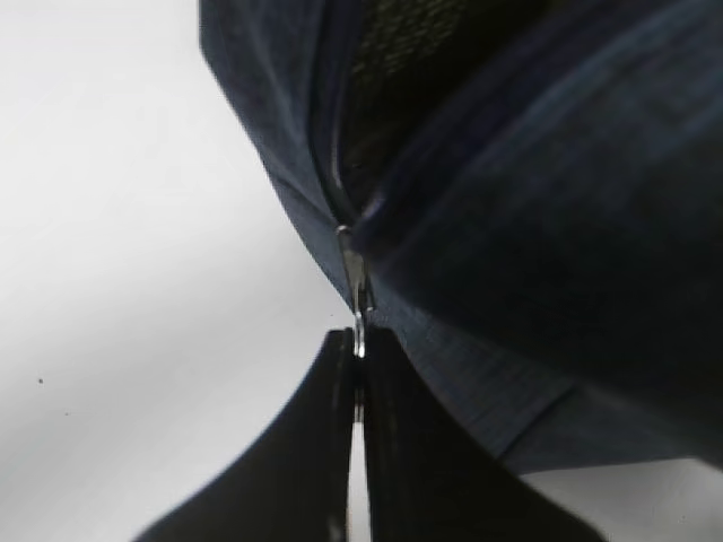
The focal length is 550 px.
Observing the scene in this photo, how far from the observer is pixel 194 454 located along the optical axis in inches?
8.05

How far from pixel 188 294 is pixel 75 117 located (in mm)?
121

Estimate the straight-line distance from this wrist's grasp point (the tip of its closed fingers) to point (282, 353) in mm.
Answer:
103

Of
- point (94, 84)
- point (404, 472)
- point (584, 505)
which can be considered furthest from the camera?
point (94, 84)

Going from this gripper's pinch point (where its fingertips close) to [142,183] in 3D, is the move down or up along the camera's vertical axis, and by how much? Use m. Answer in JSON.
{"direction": "up", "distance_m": 0.057}

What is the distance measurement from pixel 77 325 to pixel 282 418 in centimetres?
18.2

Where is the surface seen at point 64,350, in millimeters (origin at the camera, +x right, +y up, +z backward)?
(-121, -41, -226)

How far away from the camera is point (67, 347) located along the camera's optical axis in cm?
22.7

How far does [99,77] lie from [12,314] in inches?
5.14

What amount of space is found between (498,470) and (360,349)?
0.04 meters

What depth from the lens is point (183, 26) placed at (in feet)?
0.99

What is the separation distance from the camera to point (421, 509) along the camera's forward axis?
0.198ft

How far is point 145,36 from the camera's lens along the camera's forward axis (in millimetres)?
301

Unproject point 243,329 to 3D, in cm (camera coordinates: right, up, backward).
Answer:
(-4.9, -3.2, -22.4)

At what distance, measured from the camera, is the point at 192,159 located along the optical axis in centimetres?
26.4

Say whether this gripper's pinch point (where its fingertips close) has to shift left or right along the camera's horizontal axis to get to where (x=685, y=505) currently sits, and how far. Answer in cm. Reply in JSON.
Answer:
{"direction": "right", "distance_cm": 10.6}

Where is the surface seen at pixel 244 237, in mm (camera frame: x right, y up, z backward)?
(-52, 6, -243)

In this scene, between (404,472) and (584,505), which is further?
(584,505)

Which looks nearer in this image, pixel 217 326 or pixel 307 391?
pixel 307 391

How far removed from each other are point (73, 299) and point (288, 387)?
0.333 ft

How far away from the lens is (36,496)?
0.668 feet

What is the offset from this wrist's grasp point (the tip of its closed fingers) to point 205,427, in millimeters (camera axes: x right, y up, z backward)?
(-58, -41, -88)

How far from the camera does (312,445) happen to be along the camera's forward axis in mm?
76

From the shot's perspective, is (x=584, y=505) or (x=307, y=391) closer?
(x=307, y=391)

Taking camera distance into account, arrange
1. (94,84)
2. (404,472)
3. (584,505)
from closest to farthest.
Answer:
(404,472) → (584,505) → (94,84)

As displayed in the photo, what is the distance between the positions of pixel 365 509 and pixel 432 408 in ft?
0.41

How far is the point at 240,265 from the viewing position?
23.7 cm
